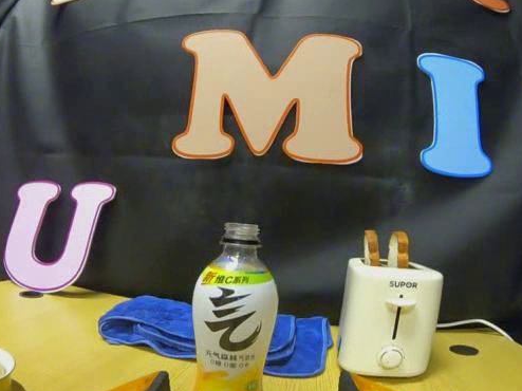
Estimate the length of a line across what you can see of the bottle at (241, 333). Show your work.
Real size ~ 5.1 cm
Endpoints: (195, 332), (272, 334)
Size in pixels = sqrt((272 - 195)**2 + (334 - 332)**2) = 77 px
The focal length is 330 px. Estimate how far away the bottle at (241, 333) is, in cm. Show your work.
Distance = focal length * real size / size in pixels = 330 * 5.1 / 77 = 21.9 cm
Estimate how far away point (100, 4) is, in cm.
62.8
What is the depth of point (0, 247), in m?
0.629
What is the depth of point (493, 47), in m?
0.523
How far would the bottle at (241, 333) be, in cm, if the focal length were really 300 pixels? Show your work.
Distance = focal length * real size / size in pixels = 300 * 5.1 / 77 = 19.9 cm
